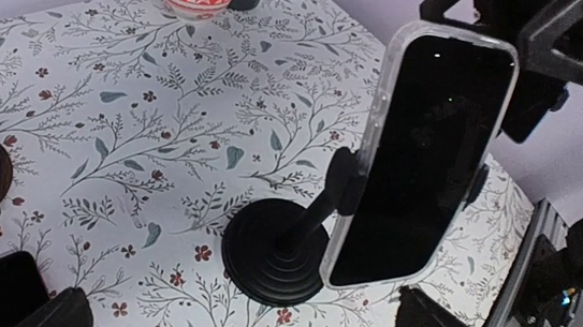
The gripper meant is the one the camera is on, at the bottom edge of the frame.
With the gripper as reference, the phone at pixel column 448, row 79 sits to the right.
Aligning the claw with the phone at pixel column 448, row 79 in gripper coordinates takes 0.086 meters right and 0.048 meters up.
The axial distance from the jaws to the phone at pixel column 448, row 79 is 0.068 meters.
